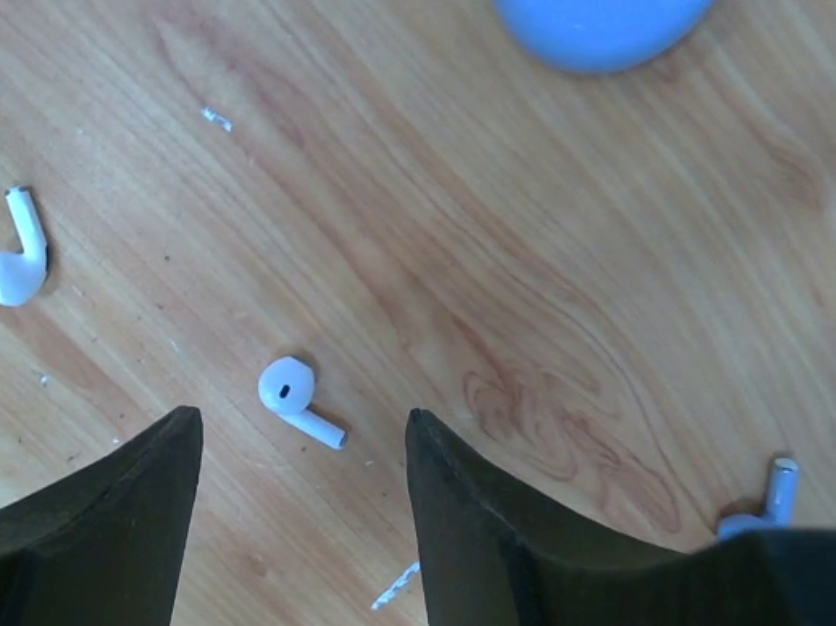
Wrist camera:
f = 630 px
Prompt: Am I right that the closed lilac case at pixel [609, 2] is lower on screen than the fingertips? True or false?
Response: False.

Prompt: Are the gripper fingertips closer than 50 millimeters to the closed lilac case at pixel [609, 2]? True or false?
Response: False.

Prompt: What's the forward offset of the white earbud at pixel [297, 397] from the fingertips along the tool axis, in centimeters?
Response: 2.3

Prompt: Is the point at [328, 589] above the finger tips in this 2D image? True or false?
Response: False.

